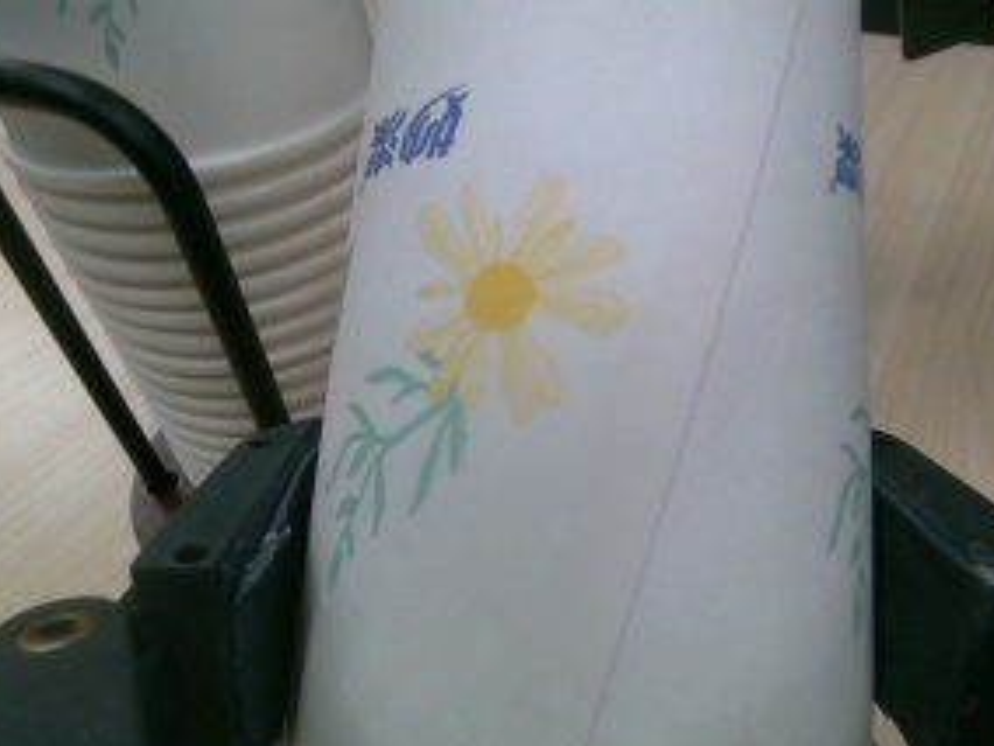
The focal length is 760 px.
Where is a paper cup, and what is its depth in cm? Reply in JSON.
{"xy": [586, 674], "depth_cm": 5.3}
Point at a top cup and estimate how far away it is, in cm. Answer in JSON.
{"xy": [246, 68], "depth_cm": 11.6}
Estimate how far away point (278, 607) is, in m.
0.068
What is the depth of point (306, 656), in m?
0.066
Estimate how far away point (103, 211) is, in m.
0.125
